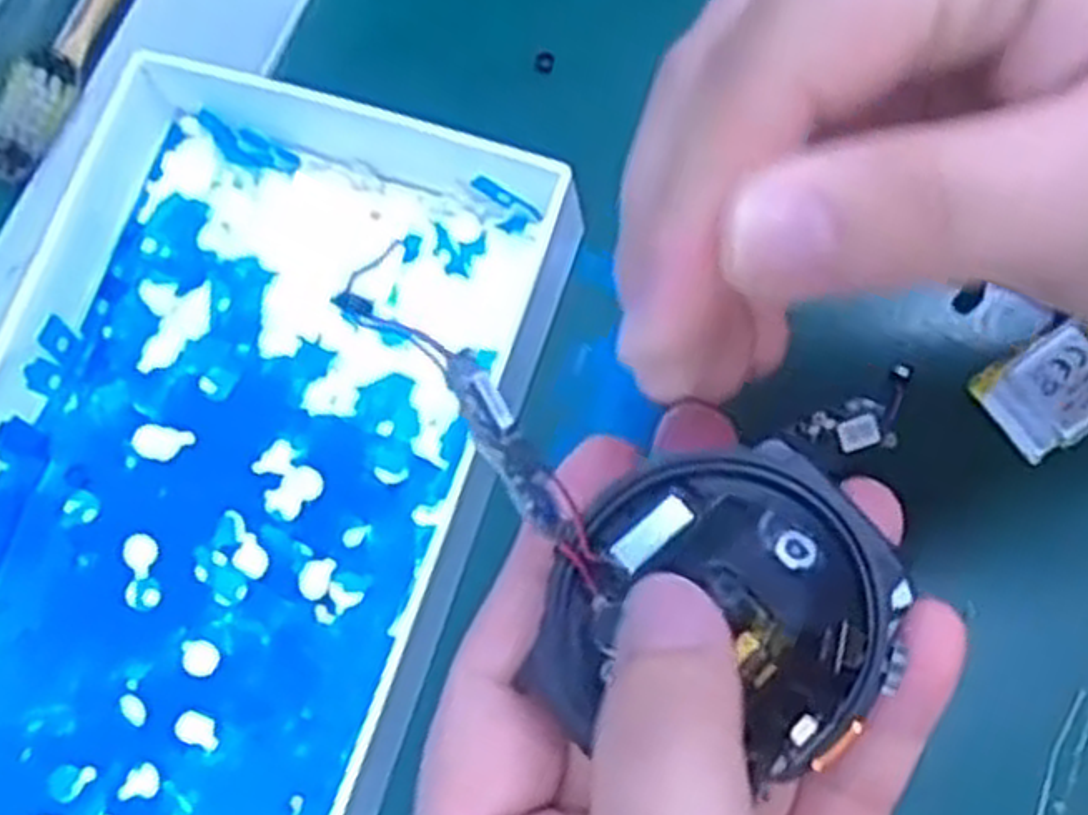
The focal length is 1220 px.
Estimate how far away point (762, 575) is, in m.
0.174
